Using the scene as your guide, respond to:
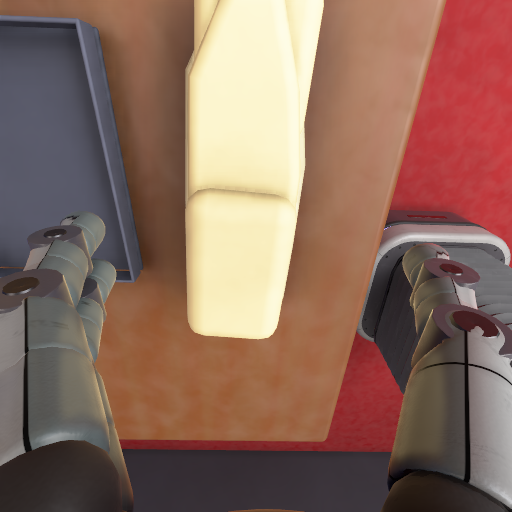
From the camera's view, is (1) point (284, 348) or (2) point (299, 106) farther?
(1) point (284, 348)

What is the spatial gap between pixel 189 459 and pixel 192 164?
2.252m

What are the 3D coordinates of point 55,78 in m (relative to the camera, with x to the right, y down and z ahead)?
(-0.150, -0.133, 0.210)

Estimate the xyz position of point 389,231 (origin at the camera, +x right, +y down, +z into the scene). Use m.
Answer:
(0.442, -0.081, 0.932)

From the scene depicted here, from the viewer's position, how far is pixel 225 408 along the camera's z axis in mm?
412

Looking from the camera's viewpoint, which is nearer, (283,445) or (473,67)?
(473,67)

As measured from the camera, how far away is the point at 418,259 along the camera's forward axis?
0.117 meters

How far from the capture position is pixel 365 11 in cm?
19.6

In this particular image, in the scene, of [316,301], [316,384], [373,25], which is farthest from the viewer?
[316,384]

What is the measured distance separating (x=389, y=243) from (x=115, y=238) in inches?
33.13

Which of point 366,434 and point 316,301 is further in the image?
point 366,434

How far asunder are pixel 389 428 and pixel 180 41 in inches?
89.08

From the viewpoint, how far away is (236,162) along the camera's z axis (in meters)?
0.186

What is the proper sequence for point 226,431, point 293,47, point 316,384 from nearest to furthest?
point 293,47
point 316,384
point 226,431

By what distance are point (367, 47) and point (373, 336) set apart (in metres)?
1.060

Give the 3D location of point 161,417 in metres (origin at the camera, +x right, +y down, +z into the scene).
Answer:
(-0.142, 0.242, 0.422)

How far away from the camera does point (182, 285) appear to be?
30.6 centimetres

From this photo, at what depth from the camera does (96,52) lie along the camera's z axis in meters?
0.197

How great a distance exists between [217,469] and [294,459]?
0.517 meters

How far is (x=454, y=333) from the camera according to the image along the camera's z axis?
7.3cm

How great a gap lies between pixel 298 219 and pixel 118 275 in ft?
0.606

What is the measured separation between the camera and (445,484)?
4.5cm

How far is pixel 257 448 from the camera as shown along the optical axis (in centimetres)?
193.5
